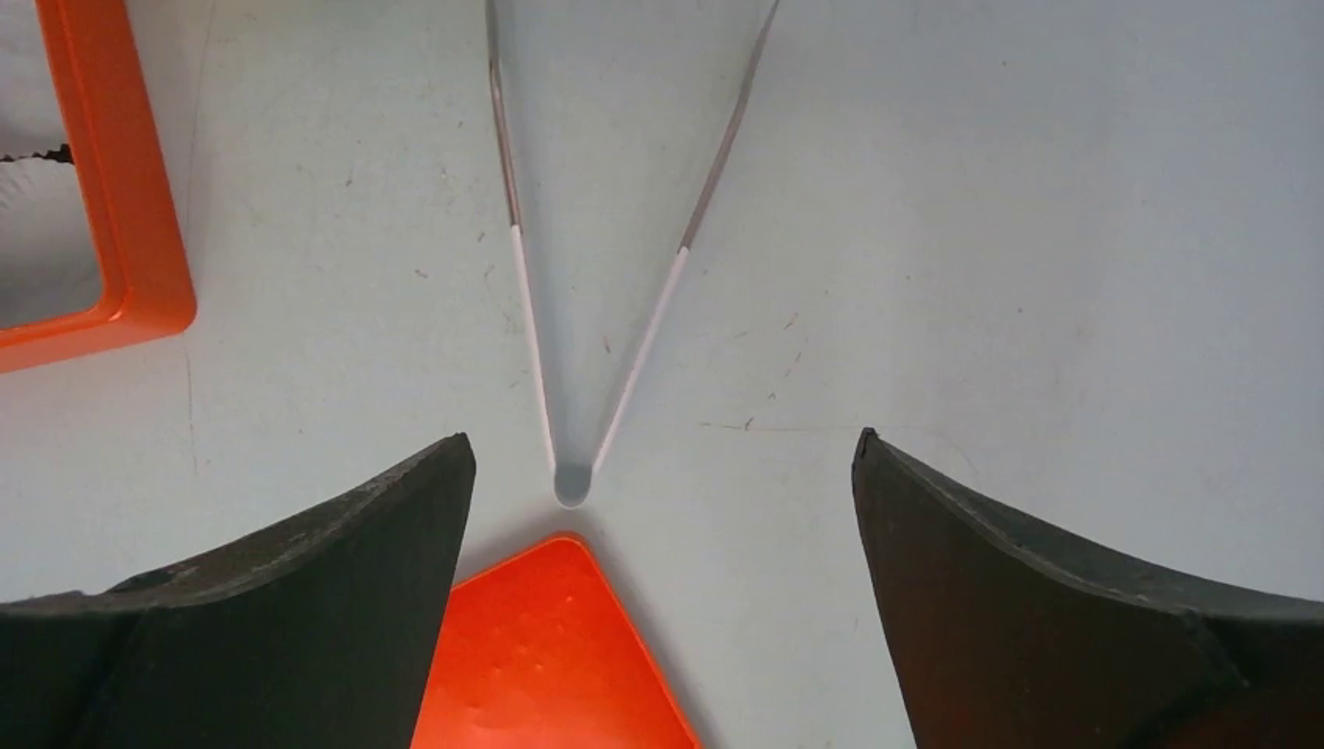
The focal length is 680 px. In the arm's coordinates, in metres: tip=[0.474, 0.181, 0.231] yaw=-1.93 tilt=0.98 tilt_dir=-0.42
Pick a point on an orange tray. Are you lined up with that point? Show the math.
Orange tray: pixel (544, 679)
Spot straight below the gripper: (628, 440)
Offset right in the image ≈ -0.044 m
Offset up in the image ≈ -0.125 m
Image right, in the arm's axes = (cos(yaw), sin(yaw)) = (cos(-1.93), sin(-1.93)) = (-0.352, -0.936)
Image up, in the arm's axes = (-sin(yaw), cos(yaw)) = (0.936, -0.352)
Move = offset right × image right + offset up × image up = -0.044 × (-0.352, -0.936) + (-0.125) × (0.936, -0.352) = (-0.102, 0.085) m
New position = tip + move = (0.474, 0.181) + (-0.102, 0.085) = (0.372, 0.266) m
Distance to move = √((-0.102)² + 0.085²) = 0.133 m
Lined up (within 0.02 m)? 0.133 ≥ 0.02, so no
